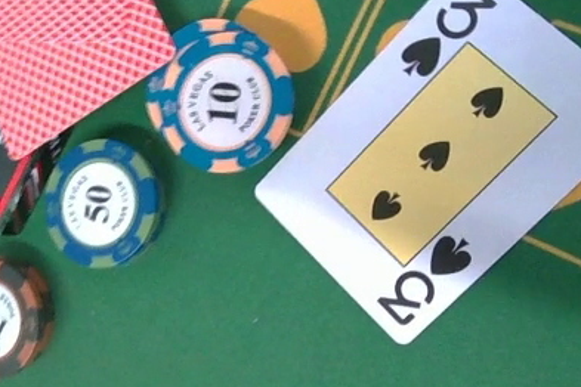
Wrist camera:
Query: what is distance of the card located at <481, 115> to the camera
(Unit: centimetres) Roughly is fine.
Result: 16 centimetres
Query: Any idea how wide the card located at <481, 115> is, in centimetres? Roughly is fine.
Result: 6 centimetres
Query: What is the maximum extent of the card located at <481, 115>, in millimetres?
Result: 88 millimetres
